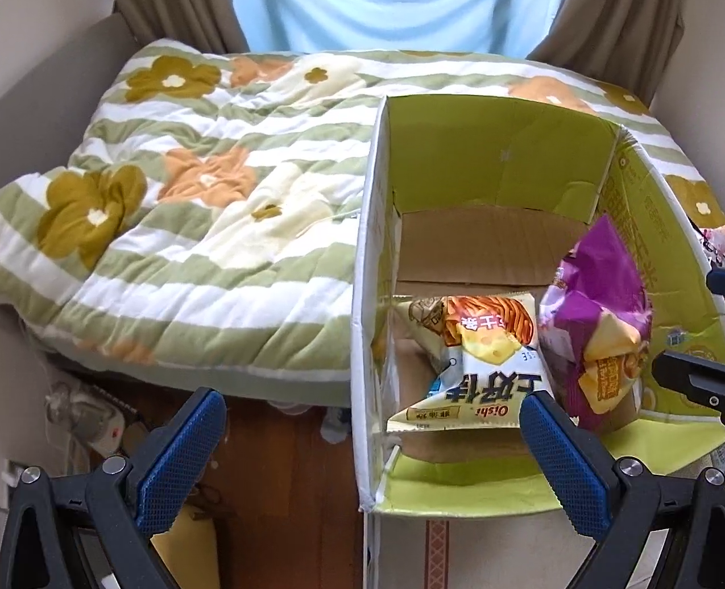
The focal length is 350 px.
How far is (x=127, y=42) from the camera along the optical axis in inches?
31.02

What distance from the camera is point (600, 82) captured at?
37.41 inches

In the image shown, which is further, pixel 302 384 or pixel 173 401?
pixel 173 401

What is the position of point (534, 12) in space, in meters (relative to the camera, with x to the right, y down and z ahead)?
(0.643, -1.079, 0.891)

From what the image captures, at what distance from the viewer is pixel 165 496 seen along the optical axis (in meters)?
0.069

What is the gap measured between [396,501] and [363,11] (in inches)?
60.34

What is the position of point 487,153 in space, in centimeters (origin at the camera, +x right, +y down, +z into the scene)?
(12.6, -14.4, 32.1)

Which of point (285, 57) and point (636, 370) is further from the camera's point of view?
point (285, 57)

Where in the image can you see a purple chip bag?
(595, 308)

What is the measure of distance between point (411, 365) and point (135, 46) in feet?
4.652

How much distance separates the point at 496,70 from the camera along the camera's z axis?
0.926 m

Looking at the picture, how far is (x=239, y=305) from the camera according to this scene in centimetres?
54.1

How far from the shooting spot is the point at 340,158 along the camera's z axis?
0.728 metres

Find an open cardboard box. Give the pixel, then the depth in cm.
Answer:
(494, 171), 33.5 cm

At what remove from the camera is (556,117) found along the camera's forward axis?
282mm

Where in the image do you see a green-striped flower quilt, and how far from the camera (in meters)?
(175,217), 0.654 meters

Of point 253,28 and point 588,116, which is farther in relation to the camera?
point 253,28

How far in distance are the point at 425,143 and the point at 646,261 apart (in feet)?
0.798

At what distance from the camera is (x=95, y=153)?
66.9 cm

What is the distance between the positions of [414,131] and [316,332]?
318 millimetres
